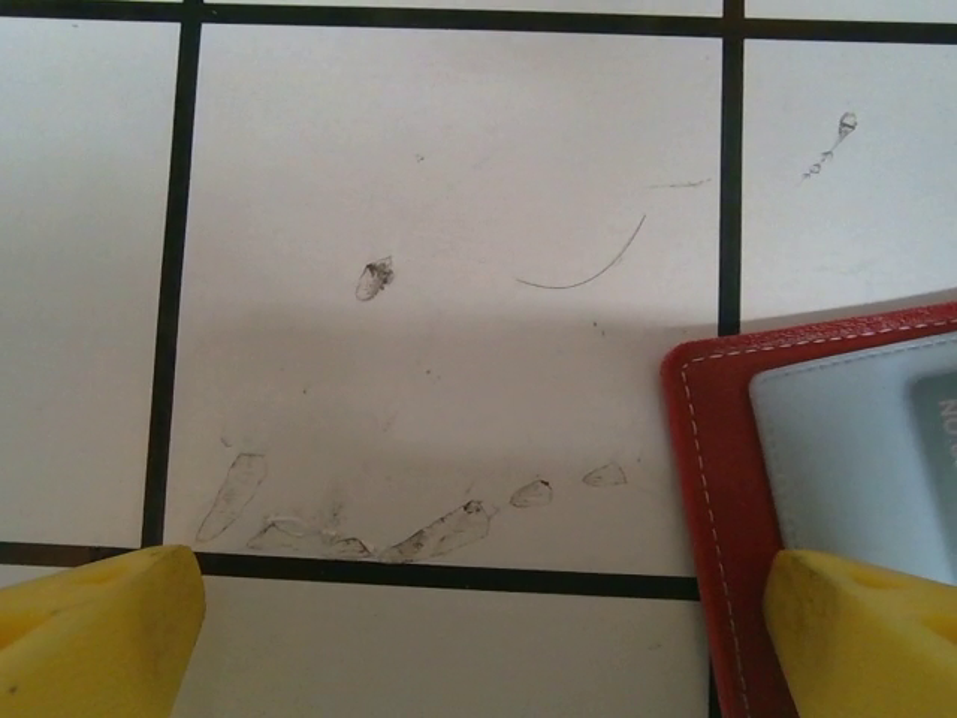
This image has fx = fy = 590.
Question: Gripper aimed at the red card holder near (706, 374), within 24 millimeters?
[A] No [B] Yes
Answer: A

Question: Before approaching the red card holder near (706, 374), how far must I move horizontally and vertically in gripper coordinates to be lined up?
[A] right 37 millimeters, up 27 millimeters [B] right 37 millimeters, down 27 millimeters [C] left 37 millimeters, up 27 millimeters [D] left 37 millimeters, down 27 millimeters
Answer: A

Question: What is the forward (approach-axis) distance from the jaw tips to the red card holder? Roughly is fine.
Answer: 19 millimeters

